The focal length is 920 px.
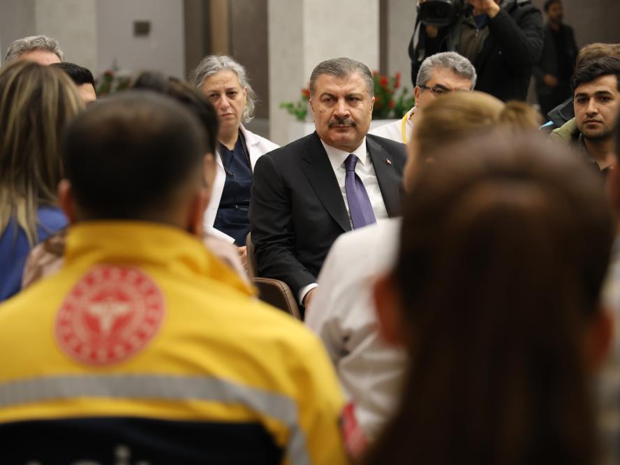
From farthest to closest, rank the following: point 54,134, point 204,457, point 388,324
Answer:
1. point 54,134
2. point 204,457
3. point 388,324

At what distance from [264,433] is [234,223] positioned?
285cm

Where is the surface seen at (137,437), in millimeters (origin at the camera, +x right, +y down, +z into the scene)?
(-214, 255, 1145)

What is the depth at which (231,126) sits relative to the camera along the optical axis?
13.8 ft

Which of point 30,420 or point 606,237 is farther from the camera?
point 30,420

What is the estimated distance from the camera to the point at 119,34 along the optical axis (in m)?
11.3

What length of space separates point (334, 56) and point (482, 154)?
272 inches

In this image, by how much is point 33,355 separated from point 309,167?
91.2 inches

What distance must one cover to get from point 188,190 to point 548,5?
25.9ft

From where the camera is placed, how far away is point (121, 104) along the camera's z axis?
1.27 meters

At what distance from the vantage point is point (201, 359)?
3.79 ft

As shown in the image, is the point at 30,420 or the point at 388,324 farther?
the point at 30,420

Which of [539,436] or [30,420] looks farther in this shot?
[30,420]

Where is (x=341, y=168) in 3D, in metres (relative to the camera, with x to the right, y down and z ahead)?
(0.12, -0.25, 3.52)

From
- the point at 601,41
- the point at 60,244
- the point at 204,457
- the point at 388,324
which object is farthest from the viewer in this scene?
the point at 601,41

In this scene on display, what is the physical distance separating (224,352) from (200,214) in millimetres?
251

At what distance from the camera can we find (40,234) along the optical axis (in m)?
1.94

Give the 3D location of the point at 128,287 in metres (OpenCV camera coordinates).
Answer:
(-0.23, 0.07, 1.19)

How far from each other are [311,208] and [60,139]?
1370mm

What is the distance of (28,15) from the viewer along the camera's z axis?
891 centimetres

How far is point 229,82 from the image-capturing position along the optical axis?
4.37 m

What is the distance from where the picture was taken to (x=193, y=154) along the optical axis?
129 cm

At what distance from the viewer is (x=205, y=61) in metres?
4.49
